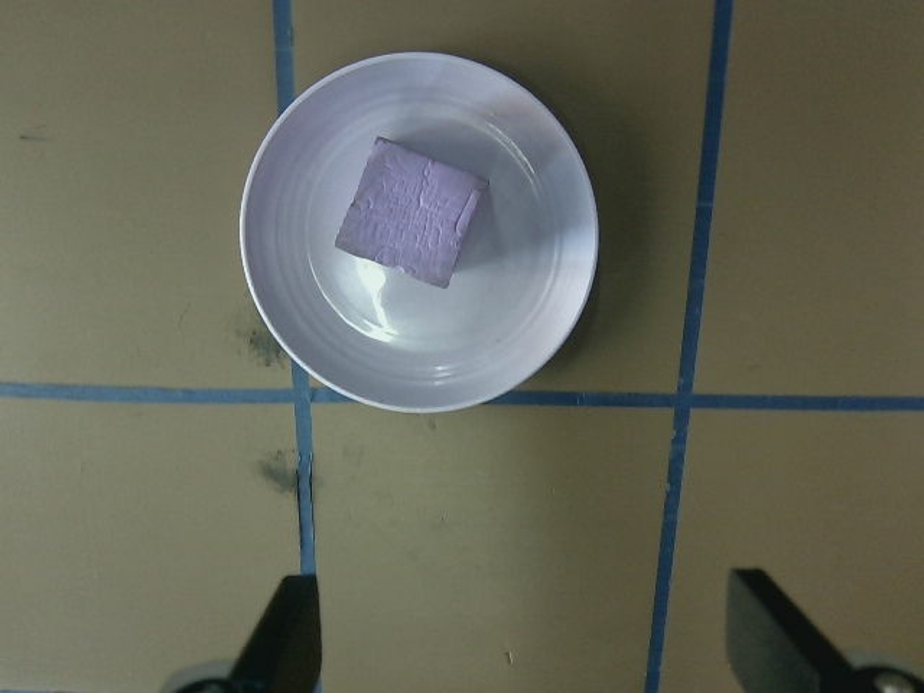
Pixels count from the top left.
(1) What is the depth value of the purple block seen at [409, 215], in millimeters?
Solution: 338 millimeters
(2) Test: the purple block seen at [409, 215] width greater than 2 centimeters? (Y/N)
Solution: Y
